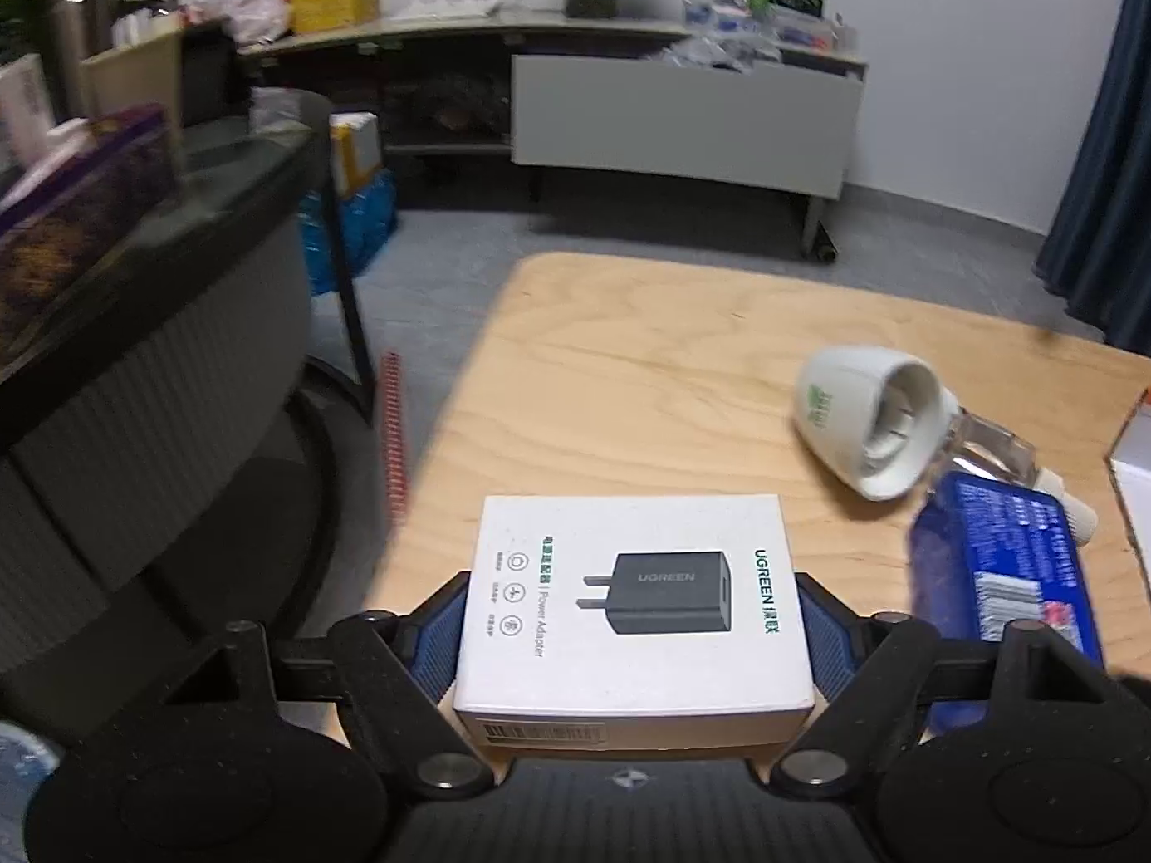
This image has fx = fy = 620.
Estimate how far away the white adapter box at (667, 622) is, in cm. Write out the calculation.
True size ≈ 7.1 cm
Endpoints: (463, 624), (802, 621)
Size in pixels = √((802 - 463)² + (624 - 621)²) = 339 px
Depth = focal length × true size / size in pixels = 620 × 7.1 / 339 = 13.0 cm
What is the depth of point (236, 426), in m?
0.376
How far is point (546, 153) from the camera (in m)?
0.974
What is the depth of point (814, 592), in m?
0.128
